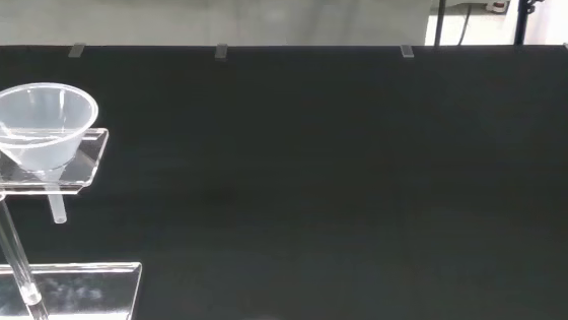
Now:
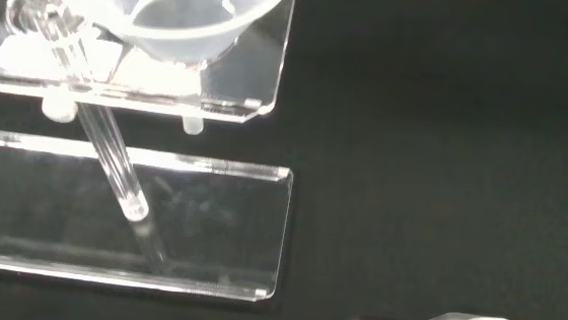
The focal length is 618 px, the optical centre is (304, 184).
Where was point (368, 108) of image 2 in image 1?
[195, 222]
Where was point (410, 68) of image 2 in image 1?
[223, 196]
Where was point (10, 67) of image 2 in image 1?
out of view
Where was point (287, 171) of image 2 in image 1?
[138, 263]
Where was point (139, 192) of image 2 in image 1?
[33, 281]
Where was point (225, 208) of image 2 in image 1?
[94, 291]
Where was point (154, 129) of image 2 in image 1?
[46, 251]
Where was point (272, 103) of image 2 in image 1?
[89, 180]
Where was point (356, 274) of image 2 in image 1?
[183, 317]
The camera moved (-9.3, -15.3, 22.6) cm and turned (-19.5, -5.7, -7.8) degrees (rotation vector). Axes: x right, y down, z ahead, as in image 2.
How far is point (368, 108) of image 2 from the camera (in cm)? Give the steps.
In image 1: (195, 222)
Lens distortion: small
Corrected for the turn = (195, 222) rotated by (19.5, 5.7, 7.8) degrees = (265, -3)
Parallax in y = -3 − 108 = -111 px
Pixels from centre = -3 − 184 = -187 px
Depth = (focal length × move down − pixels from centre × move ahead) / parallax = (618 × (-15.3) − (-187) × 22.6) / (-111) = (-9455.4 − (-4226.2)) / (-111) = -5229.2 / (-111) = 47.1 cm
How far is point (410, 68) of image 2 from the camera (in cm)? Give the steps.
In image 1: (223, 196)
Lens distortion: small
Corrected for the turn = (223, 196) rotated by (19.5, 5.7, 7.8) degrees = (297, -28)
Parallax in x = 297 − 410 = -113 px
Pixels from centre = 297 − 304 = -7 px
Depth = (focal length × move right − pixels from centre × move ahead) / parallax = (618 × (-9.3) − (-7) × 22.6) / (-113) = (-5747.4 − (-158.2)) / (-113) = -5589.2 / (-113) = 49.5 cm
